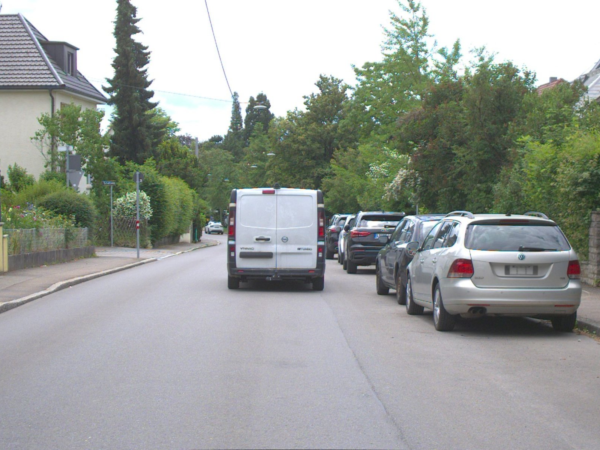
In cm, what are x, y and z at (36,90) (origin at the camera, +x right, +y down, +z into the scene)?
(-1235, -627, 6001)

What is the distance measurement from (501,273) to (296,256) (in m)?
8.50

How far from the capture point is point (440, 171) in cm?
3965

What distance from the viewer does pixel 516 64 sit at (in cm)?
3542

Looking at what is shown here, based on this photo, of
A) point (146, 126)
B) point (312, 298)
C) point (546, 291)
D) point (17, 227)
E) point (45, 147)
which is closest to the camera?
point (546, 291)

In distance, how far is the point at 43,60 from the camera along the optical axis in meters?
61.6

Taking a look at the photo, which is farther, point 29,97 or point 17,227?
point 29,97

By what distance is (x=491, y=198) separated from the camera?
1399 inches

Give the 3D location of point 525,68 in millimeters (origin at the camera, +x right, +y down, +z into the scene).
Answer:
(6230, -4290, 35590)

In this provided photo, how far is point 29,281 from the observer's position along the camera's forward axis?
86.0 feet

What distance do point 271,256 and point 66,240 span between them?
14.8m

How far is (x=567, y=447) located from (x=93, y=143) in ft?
162

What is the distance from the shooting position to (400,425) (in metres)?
8.90

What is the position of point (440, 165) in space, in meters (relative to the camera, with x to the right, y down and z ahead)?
(4.29, -1.79, 39.16)

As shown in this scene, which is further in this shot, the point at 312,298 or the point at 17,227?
the point at 17,227

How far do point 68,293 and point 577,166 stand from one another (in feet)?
32.5

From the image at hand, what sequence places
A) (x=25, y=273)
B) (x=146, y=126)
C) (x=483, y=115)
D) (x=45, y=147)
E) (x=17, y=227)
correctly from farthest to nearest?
(x=146, y=126)
(x=45, y=147)
(x=483, y=115)
(x=17, y=227)
(x=25, y=273)

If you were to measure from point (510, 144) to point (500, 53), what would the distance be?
2949 millimetres

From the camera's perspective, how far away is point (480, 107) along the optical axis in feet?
115

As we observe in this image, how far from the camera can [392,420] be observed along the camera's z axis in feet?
30.6

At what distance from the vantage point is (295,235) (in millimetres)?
23305

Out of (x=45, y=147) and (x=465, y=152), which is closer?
(x=465, y=152)

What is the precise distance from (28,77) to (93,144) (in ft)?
21.2
